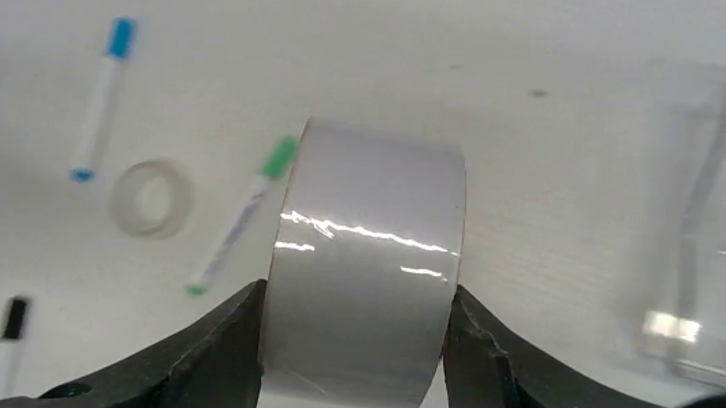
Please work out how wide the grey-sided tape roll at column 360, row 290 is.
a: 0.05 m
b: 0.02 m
a

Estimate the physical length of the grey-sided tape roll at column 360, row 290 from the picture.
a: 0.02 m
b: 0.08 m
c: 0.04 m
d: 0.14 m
b

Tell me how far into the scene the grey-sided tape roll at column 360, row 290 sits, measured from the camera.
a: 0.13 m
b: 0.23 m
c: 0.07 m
a

